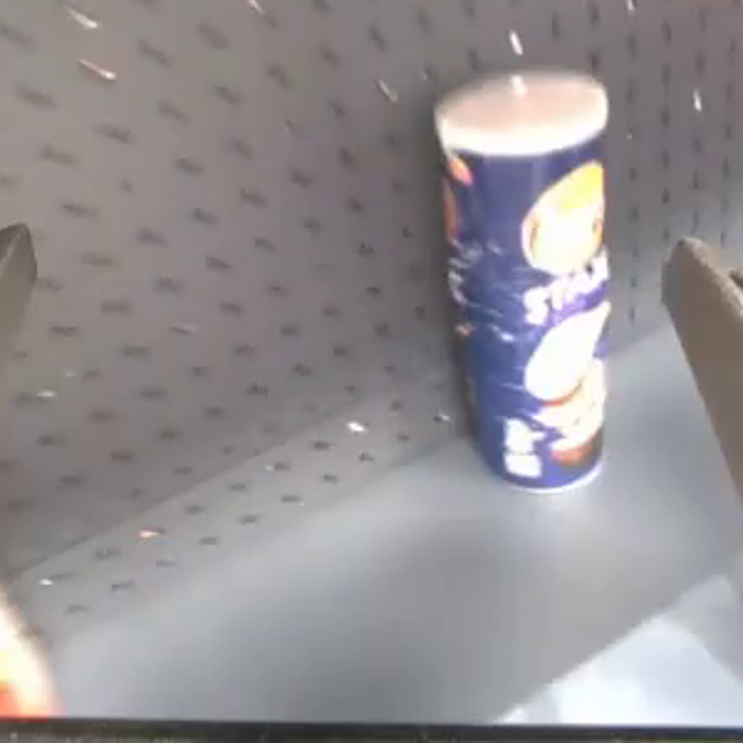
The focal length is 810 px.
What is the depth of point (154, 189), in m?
0.343
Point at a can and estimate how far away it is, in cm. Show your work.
Position in the image: (541, 338)
Edges: (449, 281), (607, 279)
Span in the image = sqrt((607 - 449)^2 + (281 - 279)^2) = 158 px
True span: about 7.3 cm
Depth = focal length * true span / span in the image = 810 * 7.3 / 158 = 37.4 cm
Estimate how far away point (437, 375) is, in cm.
45.9
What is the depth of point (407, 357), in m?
0.445
